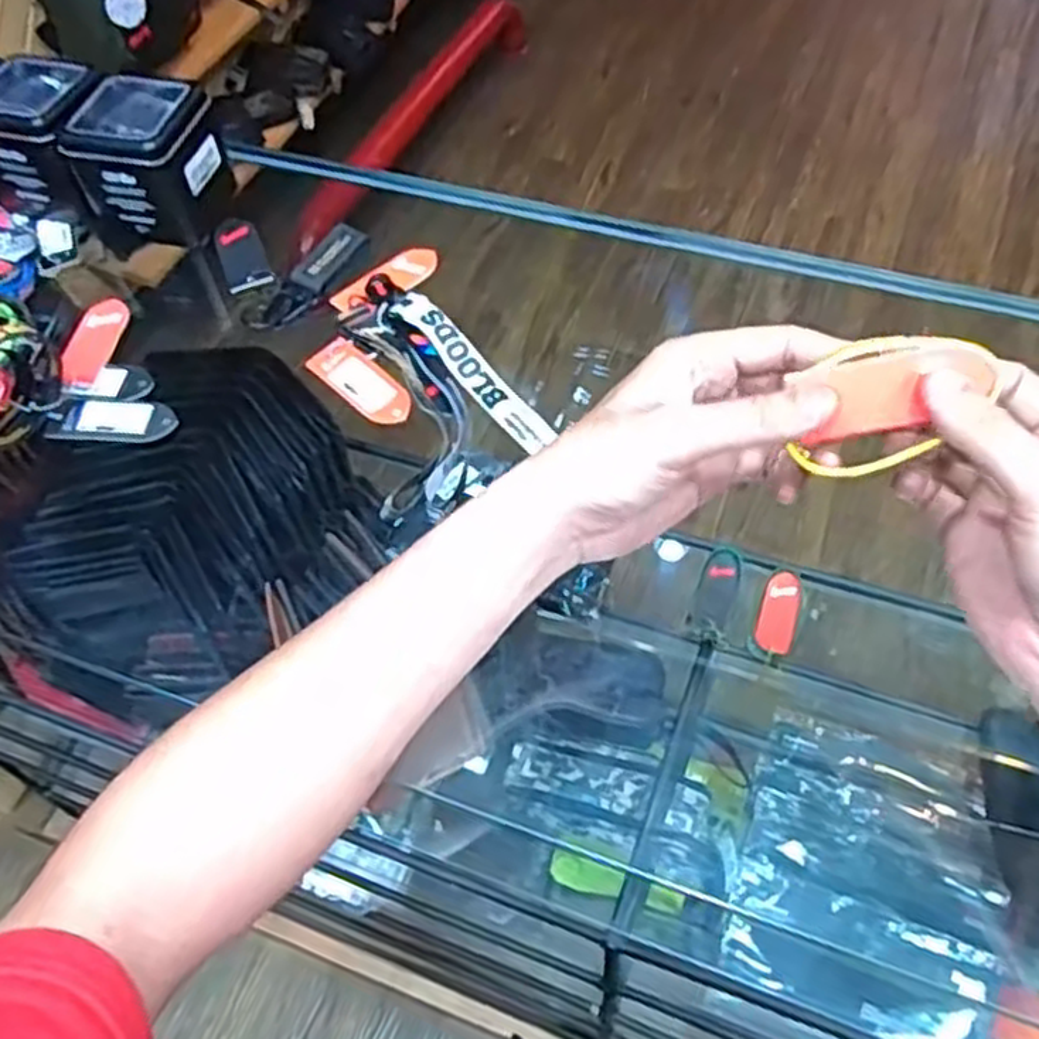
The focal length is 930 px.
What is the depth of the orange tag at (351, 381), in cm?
55.6
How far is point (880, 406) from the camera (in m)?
0.35
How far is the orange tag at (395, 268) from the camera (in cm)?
60.5
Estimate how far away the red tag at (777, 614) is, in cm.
76.3
